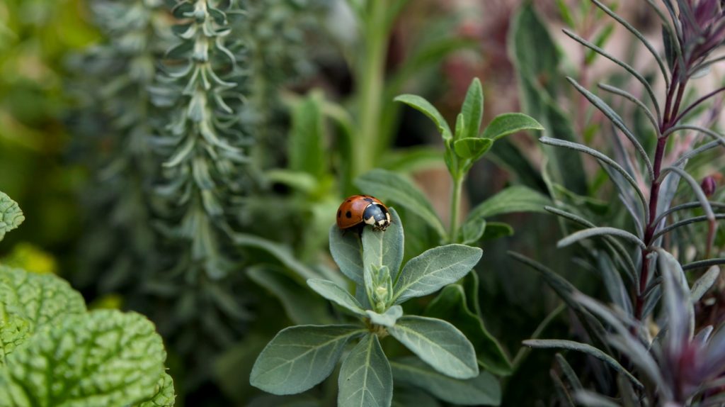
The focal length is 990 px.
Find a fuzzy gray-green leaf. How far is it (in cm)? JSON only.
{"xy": [300, 357], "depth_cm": 13.5}
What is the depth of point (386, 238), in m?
0.139
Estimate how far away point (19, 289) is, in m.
0.147
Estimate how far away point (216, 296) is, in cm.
17.8
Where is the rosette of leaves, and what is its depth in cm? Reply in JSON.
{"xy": [379, 324], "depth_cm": 12.9}
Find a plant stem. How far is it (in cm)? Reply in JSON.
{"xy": [455, 208], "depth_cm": 15.0}
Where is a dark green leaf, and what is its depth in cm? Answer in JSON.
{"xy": [470, 327], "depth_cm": 14.5}
